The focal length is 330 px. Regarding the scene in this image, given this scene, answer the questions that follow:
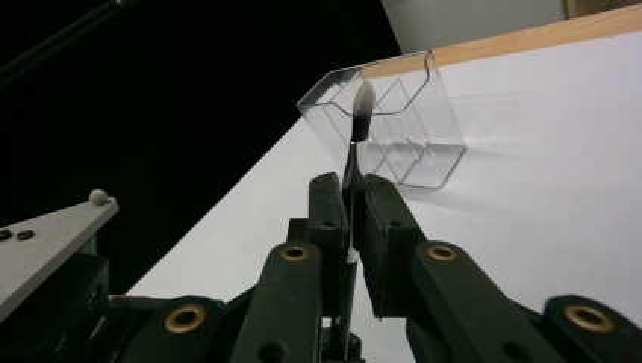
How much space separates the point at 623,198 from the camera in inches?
7.87

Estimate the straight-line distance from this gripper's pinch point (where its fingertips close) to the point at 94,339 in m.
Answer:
0.12

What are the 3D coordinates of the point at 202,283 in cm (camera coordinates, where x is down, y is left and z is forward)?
(11.8, 13.6, 37.7)

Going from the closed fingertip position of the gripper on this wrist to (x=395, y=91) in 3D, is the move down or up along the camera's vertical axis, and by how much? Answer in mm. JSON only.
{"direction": "up", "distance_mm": 88}

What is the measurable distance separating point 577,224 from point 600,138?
0.266 feet

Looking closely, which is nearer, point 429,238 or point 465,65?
point 429,238

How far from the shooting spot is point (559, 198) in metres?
0.22

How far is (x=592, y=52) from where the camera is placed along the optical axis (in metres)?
0.30

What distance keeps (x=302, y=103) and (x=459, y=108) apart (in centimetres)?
17.0

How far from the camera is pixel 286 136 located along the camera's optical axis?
0.56m

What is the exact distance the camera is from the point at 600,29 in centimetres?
35.6

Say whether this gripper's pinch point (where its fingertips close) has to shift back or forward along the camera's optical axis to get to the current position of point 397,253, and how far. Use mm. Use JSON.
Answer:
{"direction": "back", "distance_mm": 34}

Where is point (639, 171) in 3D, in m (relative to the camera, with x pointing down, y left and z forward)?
(-0.006, -0.201, 0.207)

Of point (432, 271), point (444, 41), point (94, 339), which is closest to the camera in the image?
point (432, 271)

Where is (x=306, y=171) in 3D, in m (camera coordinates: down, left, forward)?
(-0.012, 0.018, 0.437)

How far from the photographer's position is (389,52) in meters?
1.47

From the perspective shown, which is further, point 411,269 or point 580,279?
point 580,279

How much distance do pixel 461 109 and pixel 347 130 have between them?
5.45 inches

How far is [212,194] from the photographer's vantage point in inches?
39.83

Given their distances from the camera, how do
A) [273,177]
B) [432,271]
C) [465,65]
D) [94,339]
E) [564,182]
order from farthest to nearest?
1. [273,177]
2. [465,65]
3. [564,182]
4. [94,339]
5. [432,271]

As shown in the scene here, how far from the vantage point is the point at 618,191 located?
0.20m

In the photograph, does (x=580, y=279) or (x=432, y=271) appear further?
(x=580, y=279)

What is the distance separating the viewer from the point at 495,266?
0.694 feet

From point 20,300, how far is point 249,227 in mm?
317

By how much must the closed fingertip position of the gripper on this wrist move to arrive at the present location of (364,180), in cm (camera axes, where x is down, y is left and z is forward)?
(-0.7, -0.4, -1.6)

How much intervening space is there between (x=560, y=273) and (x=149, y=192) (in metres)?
0.94

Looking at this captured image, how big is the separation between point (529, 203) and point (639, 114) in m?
0.10
